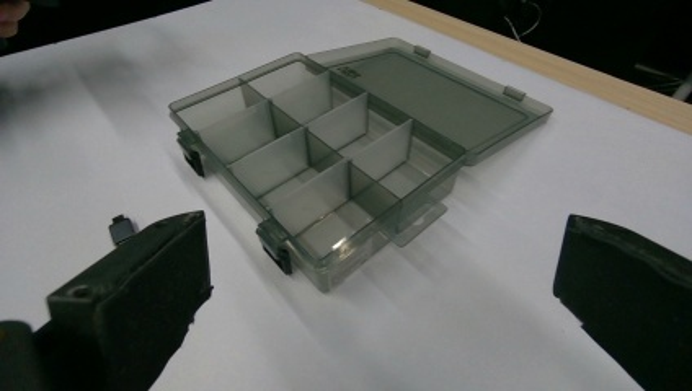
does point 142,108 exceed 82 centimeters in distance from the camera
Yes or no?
No

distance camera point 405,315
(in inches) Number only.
8.1

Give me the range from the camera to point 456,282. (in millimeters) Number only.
218

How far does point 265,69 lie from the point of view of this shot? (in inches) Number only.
12.5

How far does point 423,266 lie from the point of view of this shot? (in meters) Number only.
0.226

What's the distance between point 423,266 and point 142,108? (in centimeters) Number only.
31.2

